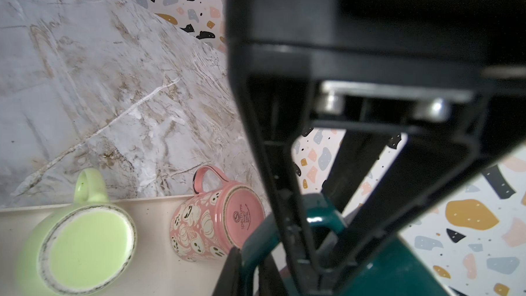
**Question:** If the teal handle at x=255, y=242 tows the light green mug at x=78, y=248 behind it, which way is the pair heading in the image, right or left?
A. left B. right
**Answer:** B

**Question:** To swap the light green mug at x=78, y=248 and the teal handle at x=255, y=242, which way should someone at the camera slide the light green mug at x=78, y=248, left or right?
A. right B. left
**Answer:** A

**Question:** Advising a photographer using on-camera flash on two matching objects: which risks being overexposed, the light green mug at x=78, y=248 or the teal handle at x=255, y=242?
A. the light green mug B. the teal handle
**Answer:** B

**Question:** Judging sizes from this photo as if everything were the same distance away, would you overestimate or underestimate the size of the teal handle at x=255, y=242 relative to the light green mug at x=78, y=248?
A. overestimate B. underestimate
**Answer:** A

